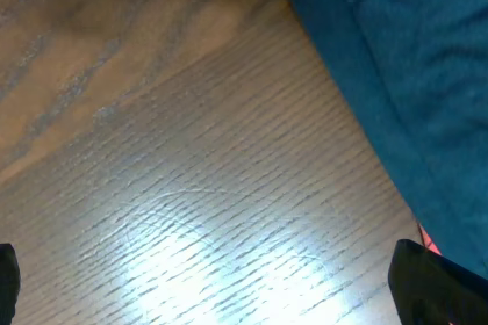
State the up/down offset of the dark navy blue cloth at (435, 8) from the gripper's pointing line in the gripper's frame. 54mm up
which way to nudge the arm for the dark navy blue cloth at (435, 8), left or right Right
What is the forward (approach-axis) distance from the jaw tips to the dark navy blue cloth at (435, 8)? 97mm
